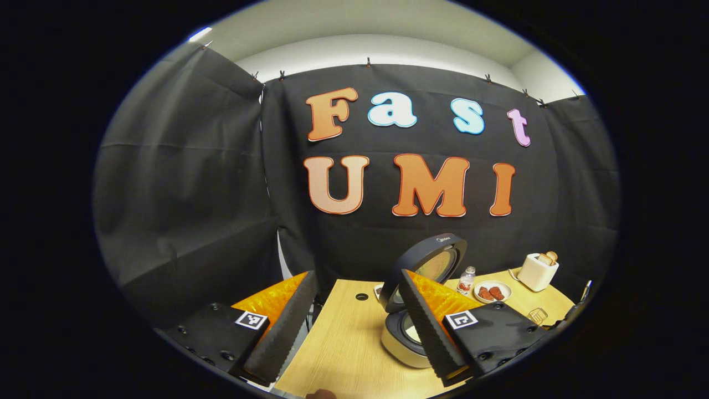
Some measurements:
depth of the surface at x=286, y=232
Report lengths in centimeters. Format: JSON
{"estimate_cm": 95.3}
Give me the range from the camera to the surface at x=324, y=92. Report lengths in centimeters. Format: JSON
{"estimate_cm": 77.5}
Is the surface at x=344, y=288 located more distant from the camera compared to the surface at x=321, y=274? Format: JSON
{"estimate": false}
Quick one: depth of the surface at x=463, y=267 in centimeters? Format: JSON
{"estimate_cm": 77.4}
